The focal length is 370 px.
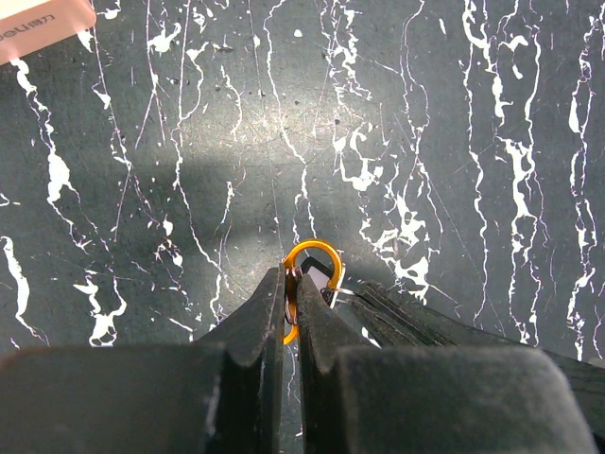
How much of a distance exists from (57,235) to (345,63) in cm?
21.0

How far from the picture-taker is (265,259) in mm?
252

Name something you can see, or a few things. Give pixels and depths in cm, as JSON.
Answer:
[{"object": "table", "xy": [491, 142], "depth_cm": 27.5}]

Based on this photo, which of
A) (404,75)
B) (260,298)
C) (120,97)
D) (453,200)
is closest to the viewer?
(260,298)

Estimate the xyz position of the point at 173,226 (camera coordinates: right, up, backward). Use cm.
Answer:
(-7.7, 0.2, -23.5)

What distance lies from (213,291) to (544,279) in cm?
27.1

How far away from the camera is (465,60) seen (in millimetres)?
259

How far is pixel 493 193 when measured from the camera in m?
0.283

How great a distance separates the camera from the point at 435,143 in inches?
10.43

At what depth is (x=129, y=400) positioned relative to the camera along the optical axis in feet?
0.101

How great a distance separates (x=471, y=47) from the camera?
0.259 meters

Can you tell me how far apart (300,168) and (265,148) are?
2.6 cm

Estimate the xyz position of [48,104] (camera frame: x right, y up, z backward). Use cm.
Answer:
(-14.0, 7.1, -20.8)

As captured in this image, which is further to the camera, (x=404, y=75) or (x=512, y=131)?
(x=512, y=131)

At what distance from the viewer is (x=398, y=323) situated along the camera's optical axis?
130 millimetres

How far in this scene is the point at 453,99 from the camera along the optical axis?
0.861 ft

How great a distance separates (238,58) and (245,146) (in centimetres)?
5.3

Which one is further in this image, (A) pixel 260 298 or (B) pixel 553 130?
(B) pixel 553 130
